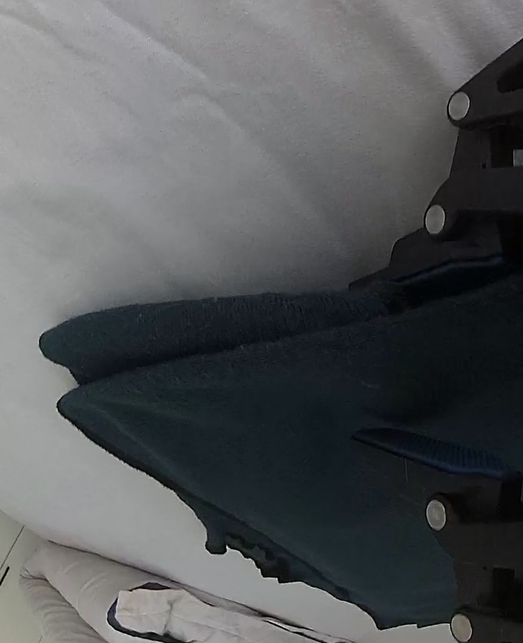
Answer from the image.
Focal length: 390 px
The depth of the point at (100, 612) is 548 mm.
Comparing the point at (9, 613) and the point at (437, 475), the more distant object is the point at (9, 613).
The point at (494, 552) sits 54 mm from the camera.
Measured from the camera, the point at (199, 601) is 535 mm away.
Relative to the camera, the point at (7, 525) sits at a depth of 1774 mm.
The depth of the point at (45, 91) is 97 mm.
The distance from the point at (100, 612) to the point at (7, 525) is 1857 mm.
